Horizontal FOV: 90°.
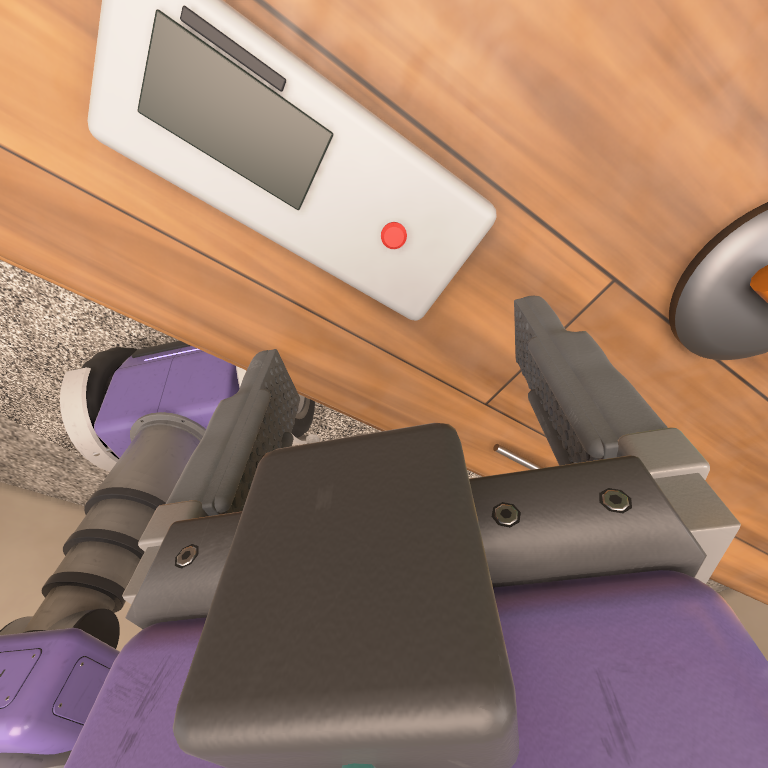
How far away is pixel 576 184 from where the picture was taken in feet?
0.779

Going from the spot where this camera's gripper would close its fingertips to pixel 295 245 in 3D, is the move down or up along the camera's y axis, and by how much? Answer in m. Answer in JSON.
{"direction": "up", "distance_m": 0.074}

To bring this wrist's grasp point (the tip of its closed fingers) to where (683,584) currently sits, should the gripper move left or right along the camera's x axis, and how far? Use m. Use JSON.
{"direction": "right", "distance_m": 0.035}

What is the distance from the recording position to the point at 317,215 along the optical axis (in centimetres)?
22.6

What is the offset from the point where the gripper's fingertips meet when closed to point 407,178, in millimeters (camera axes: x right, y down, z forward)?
(8, -103, 56)

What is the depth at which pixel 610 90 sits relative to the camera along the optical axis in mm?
209

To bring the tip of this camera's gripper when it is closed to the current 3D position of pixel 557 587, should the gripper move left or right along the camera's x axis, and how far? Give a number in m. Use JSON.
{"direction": "right", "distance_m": 0.020}

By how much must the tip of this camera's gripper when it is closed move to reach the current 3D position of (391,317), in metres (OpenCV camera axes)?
(0.000, -0.039, 0.136)

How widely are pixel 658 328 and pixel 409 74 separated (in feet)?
0.837

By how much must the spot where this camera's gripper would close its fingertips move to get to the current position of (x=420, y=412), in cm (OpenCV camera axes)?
(2.8, 3.9, 19.5)

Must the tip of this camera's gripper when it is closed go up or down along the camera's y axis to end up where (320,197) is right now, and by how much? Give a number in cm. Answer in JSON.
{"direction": "up", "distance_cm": 9.5}

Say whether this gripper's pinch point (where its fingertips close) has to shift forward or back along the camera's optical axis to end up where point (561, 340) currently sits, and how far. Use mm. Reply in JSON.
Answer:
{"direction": "back", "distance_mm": 43}

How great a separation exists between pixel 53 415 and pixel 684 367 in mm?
1764

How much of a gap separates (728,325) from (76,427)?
1189 mm

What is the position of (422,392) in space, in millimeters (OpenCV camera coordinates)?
(34, 8, 339)

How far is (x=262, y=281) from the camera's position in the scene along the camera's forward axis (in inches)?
10.87

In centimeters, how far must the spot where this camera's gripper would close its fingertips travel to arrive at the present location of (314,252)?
11.8

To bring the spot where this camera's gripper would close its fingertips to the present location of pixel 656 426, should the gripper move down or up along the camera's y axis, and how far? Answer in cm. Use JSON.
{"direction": "down", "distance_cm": 2.2}

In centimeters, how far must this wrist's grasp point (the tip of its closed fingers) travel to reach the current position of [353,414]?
20.6

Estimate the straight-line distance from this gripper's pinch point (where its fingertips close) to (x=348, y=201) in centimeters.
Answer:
11.6
